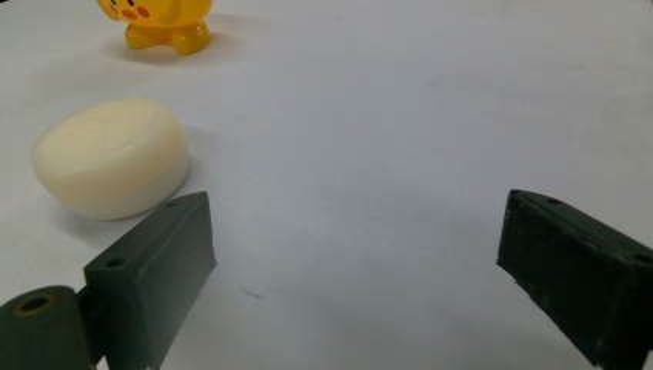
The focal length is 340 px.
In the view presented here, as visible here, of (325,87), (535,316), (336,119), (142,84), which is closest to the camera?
(535,316)

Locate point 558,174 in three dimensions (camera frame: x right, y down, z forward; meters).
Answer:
(0.115, -0.005, 0.165)

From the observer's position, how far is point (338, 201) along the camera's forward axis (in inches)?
6.47

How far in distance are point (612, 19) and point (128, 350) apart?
1.275 ft

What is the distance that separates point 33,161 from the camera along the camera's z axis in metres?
0.151

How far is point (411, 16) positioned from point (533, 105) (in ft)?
0.557

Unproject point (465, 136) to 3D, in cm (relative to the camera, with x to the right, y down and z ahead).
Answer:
(8.0, -2.8, 19.1)

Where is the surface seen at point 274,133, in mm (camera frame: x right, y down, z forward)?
(-32, -32, 208)

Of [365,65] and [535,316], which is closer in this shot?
[535,316]

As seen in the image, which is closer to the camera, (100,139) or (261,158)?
(100,139)

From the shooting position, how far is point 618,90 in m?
0.210

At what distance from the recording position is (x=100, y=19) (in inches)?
15.90

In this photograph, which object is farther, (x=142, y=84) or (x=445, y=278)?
(x=142, y=84)

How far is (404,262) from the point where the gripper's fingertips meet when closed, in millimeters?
43

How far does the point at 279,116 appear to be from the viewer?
22.1 centimetres

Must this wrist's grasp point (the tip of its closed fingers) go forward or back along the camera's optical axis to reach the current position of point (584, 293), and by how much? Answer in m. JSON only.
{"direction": "back", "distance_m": 0.045}

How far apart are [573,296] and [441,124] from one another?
5.71 inches

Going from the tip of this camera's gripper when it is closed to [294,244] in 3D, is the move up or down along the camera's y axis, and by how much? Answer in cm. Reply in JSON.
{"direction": "down", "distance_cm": 2.0}

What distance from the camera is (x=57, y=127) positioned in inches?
6.52

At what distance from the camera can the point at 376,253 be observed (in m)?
0.142

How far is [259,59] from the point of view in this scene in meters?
0.286

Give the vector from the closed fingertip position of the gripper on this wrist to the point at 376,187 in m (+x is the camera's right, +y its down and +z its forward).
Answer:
(0.017, -0.005, 0.056)

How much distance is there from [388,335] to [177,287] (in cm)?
7.6

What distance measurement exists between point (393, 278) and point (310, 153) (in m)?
0.088

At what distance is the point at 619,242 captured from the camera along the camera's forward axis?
2.55 inches

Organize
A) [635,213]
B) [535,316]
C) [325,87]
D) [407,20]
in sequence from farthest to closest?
1. [407,20]
2. [325,87]
3. [635,213]
4. [535,316]
